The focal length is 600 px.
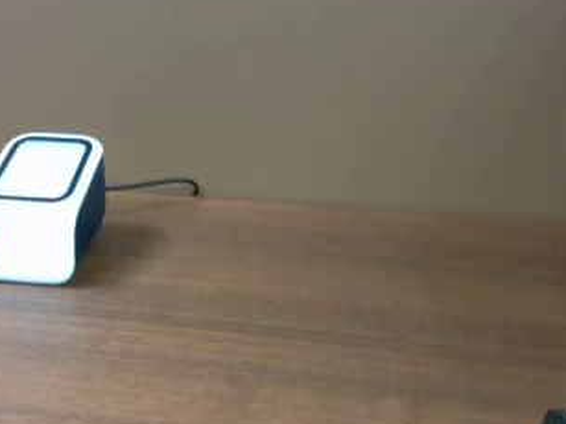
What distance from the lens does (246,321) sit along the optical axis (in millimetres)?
439

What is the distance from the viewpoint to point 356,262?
0.53 m

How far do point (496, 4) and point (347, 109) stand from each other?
0.16 meters

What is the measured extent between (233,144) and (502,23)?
0.907 feet

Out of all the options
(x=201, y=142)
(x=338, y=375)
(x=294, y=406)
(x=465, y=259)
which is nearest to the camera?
(x=294, y=406)

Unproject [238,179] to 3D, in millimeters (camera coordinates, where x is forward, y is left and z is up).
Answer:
(632, 47, 34)

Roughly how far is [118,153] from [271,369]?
0.33 metres

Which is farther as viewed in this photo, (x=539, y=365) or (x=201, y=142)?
(x=201, y=142)

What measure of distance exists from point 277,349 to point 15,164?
10.61 inches

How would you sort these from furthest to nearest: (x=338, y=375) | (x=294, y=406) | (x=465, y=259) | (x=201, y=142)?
1. (x=201, y=142)
2. (x=465, y=259)
3. (x=338, y=375)
4. (x=294, y=406)

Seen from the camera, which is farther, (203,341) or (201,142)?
(201,142)

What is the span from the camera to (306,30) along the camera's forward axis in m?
0.56

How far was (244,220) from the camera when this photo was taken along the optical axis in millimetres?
592

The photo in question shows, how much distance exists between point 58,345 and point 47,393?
0.05 meters

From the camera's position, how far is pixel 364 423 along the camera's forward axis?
0.35 meters

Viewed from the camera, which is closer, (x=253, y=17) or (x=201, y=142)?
(x=253, y=17)

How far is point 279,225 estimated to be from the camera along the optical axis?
58.3 cm

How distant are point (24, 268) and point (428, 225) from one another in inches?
14.75

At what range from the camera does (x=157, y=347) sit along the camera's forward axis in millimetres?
405

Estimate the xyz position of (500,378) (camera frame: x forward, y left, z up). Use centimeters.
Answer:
(39.8, -14.2, -10.9)

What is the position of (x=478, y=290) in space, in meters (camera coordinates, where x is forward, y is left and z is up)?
(0.496, -0.158, -0.064)

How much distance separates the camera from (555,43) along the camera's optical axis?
0.56 metres

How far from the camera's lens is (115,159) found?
630mm
